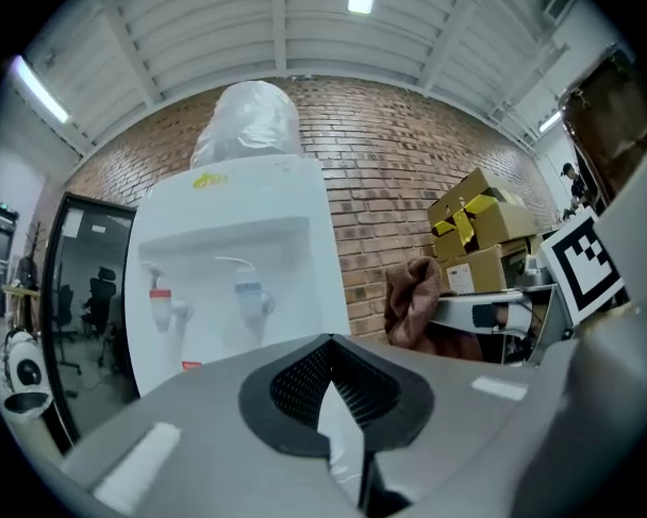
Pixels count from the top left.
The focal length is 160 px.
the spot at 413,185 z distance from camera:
72.6 cm
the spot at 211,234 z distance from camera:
16.6 cm
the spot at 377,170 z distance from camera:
72.2 cm
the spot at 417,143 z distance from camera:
82.3 cm
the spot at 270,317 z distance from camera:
17.9 cm
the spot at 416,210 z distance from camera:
69.3 cm
